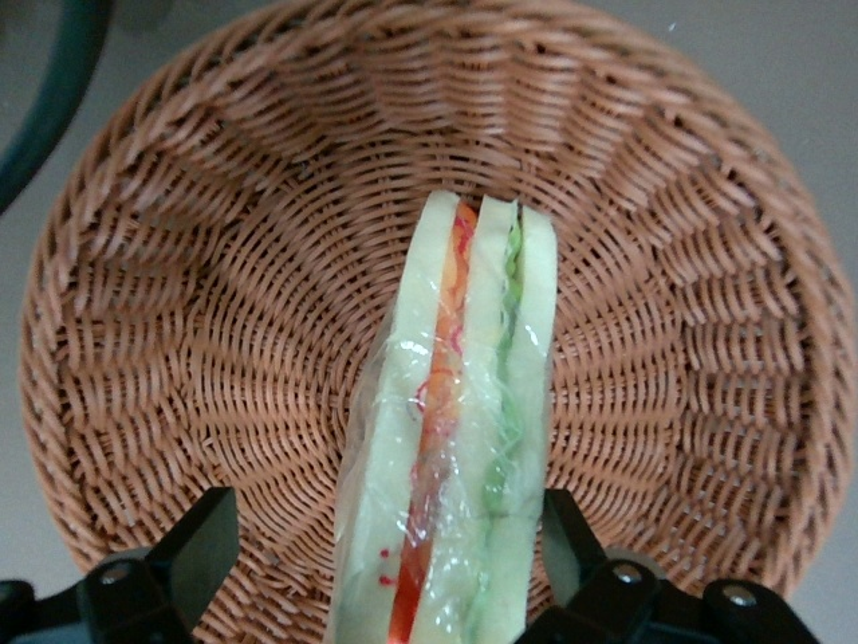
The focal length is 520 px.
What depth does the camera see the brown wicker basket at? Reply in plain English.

The brown wicker basket is at a depth of 21.7 centimetres.

